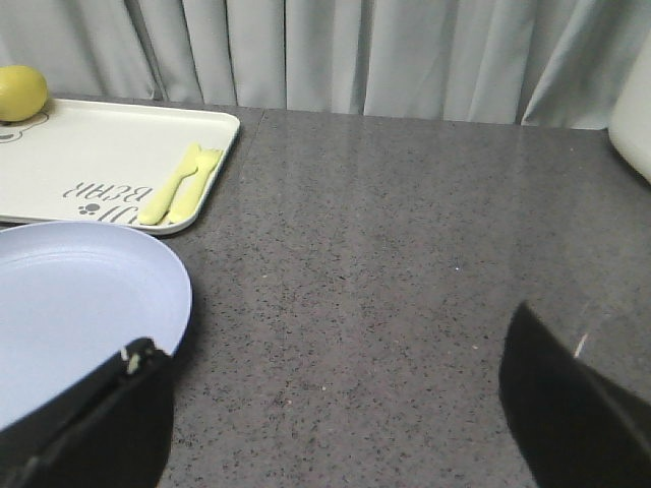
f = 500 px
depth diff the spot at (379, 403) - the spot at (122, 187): -19.5 centimetres
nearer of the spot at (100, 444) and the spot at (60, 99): the spot at (100, 444)
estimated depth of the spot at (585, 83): 70.5 centimetres
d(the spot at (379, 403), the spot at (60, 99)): 59.2 centimetres
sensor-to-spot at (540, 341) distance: 10.3 centimetres
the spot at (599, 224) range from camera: 52.2 centimetres
